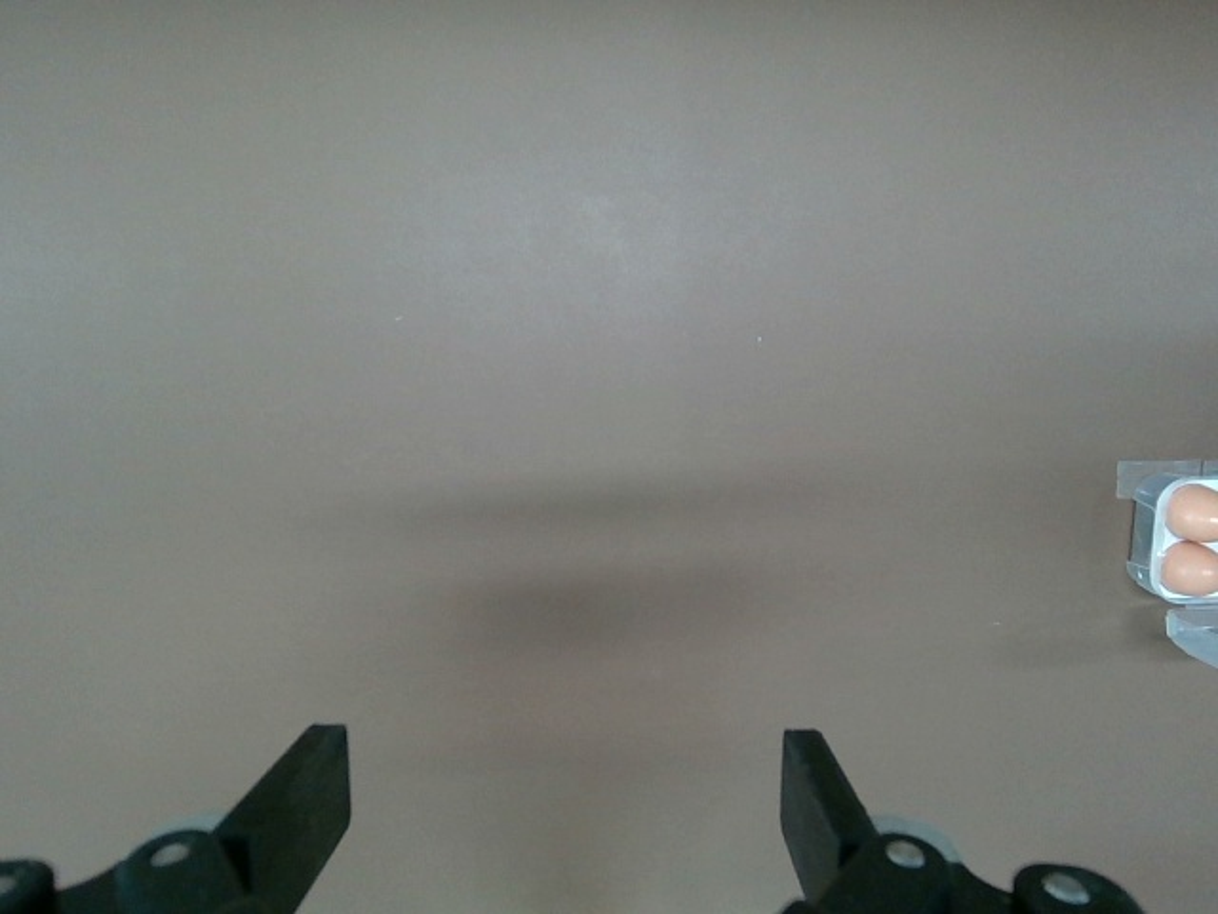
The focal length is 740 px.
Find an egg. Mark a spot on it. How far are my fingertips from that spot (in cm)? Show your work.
Where the fingertips would meet: at (568, 744), depth: about 16.4 cm
Egg: at (1182, 518), depth: about 55.3 cm
Forward = object depth - fingertip depth = 55.3 - 16.4 = 38.9 cm
Right of the fingertips: about 44.0 cm
Down from the fingertips: about -2.2 cm
Straight-line distance = sqrt(forward^2 + right^2 + down^2) = sqrt(38.9^2 + 44.0^2 + (-2.2)^2) = 58.8 cm
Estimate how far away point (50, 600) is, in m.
0.589
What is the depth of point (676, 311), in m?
0.559
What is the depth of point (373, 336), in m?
0.558
